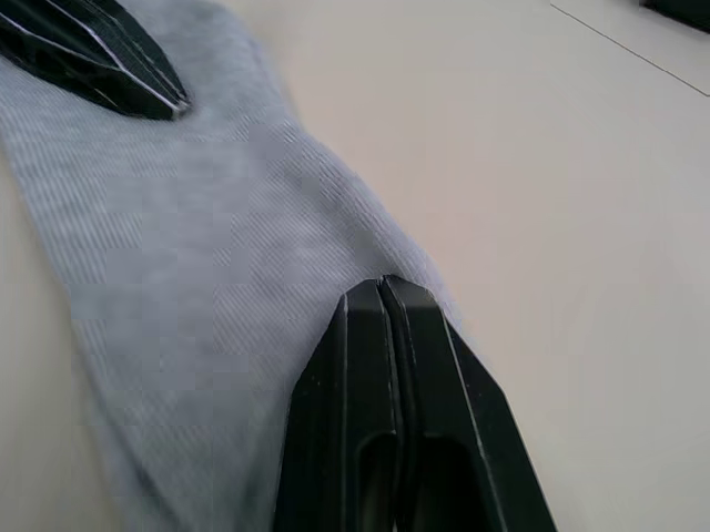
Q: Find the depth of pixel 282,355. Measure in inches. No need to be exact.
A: Its depth is about 3 inches.
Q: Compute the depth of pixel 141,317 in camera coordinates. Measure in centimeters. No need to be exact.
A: Pixel 141,317 sits about 9 centimeters away.
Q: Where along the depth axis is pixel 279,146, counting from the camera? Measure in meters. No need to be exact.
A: That's 0.12 meters.
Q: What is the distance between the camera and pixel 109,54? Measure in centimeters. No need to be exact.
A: It's about 12 centimeters away.
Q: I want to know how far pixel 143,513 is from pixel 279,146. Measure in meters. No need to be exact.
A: About 0.09 meters apart.
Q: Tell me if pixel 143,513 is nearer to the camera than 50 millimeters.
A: no
